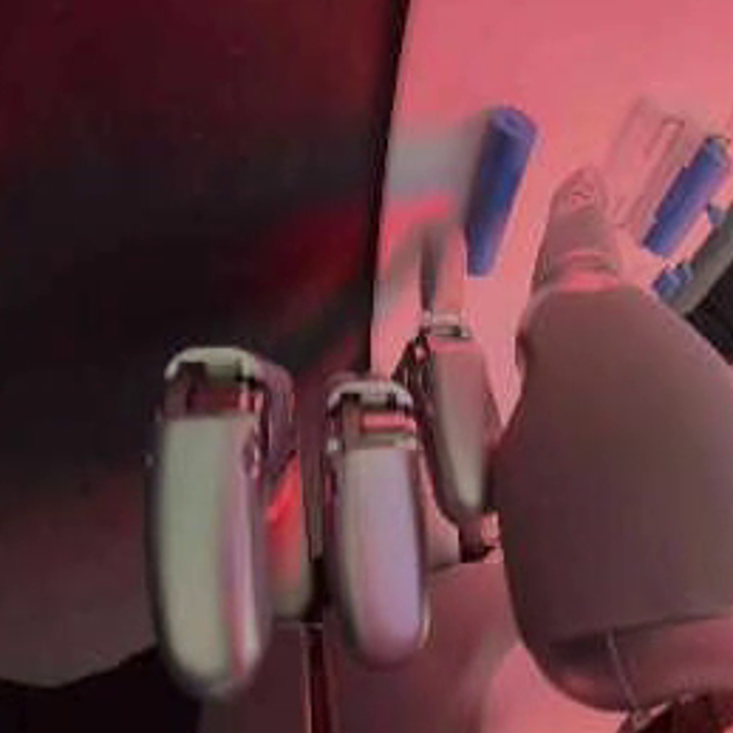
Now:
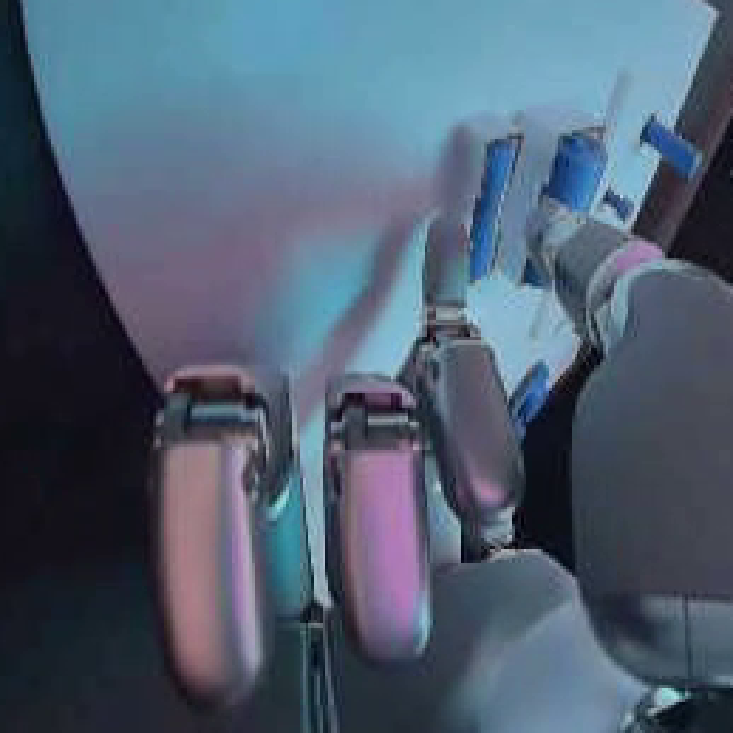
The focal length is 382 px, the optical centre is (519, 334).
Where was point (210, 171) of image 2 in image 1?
[507, 32]
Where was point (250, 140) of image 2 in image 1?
[539, 26]
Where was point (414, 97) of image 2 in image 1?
[631, 56]
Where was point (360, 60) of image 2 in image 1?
[615, 11]
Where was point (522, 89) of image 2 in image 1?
[686, 84]
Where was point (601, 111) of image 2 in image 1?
[725, 126]
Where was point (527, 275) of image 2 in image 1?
[650, 238]
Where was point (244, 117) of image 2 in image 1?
[542, 7]
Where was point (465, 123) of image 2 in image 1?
[649, 92]
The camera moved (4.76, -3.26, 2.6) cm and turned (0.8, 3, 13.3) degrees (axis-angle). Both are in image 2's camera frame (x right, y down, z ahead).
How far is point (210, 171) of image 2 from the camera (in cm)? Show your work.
Same point in image 1: (507, 32)
Lens distortion: too large to triangulate
Depth ≈ 6.8 cm
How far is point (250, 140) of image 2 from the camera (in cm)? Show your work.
Same point in image 1: (539, 26)
Lens distortion: too large to triangulate
Depth ≈ 7.2 cm
